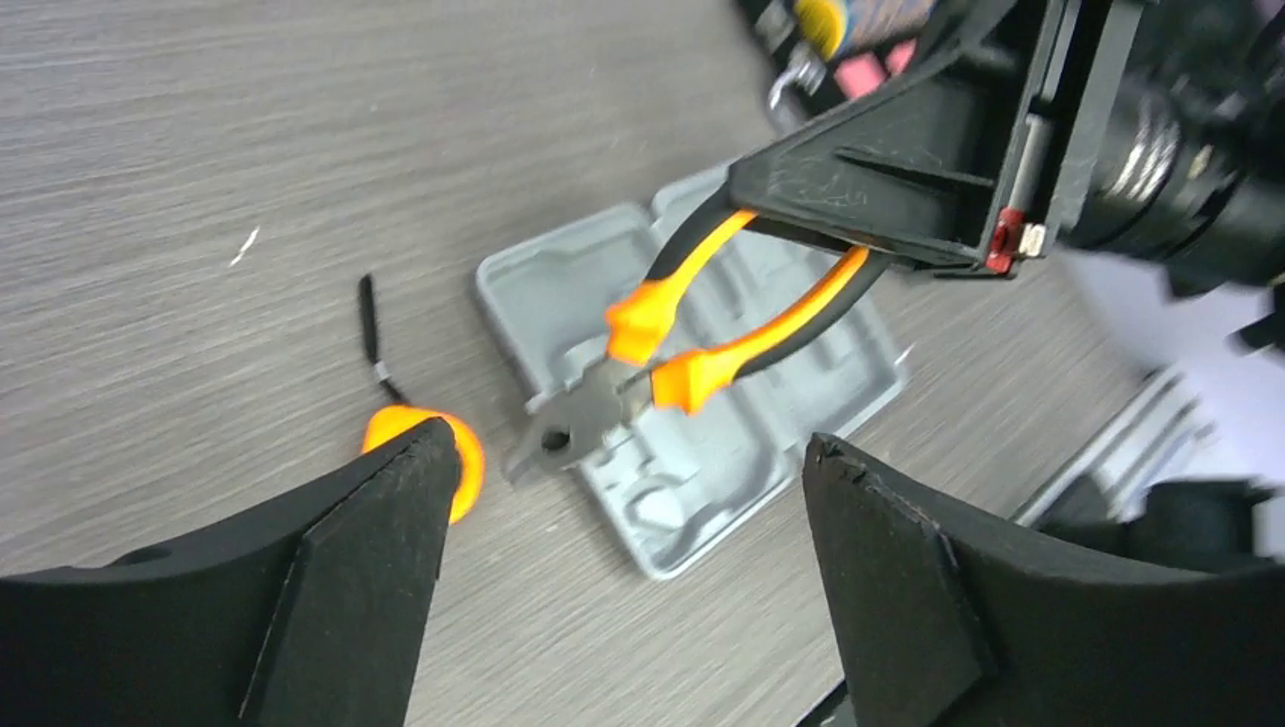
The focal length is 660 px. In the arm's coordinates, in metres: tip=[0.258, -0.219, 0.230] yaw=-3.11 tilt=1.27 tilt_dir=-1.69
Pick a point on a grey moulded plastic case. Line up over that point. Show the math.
Grey moulded plastic case: pixel (684, 476)
Where the gripper would land: (448, 536)
Offset right in the image ≈ 0.128 m
Offset up in the image ≈ 0.038 m
Image right, in the arm's axes = (cos(yaw), sin(yaw)) = (cos(-3.11), sin(-3.11)) = (-1.000, -0.032)
Image up, in the arm's axes = (-sin(yaw), cos(yaw)) = (0.032, -1.000)
Move = offset right × image right + offset up × image up = 0.128 × (-1.000, -0.032) + 0.038 × (0.032, -1.000) = (-0.127, -0.042) m
New position = tip + move = (0.258, -0.219) + (-0.127, -0.042) = (0.131, -0.261) m
Length of the move = √((-0.127)² + (-0.042)²) = 0.134 m
Lined up before the move (within 0.02 m)? 0.134 ≥ 0.02, so no
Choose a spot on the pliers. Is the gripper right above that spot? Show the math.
Pliers: pixel (626, 385)
Where the gripper would land: (448, 536)
Offset right in the image ≈ 0.026 m
Offset up in the image ≈ 0.035 m
Image right, in the arm's axes = (cos(yaw), sin(yaw)) = (cos(-3.11), sin(-3.11)) = (-1.000, -0.032)
Image up, in the arm's axes = (-sin(yaw), cos(yaw)) = (0.032, -1.000)
Move = offset right × image right + offset up × image up = 0.026 × (-1.000, -0.032) + 0.035 × (0.032, -1.000) = (-0.025, -0.036) m
New position = tip + move = (0.258, -0.219) + (-0.025, -0.036) = (0.233, -0.255) m
Length of the move = √((-0.025)² + (-0.036)²) = 0.044 m
Lined up (within 0.02 m)? 0.044 ≥ 0.02, so no
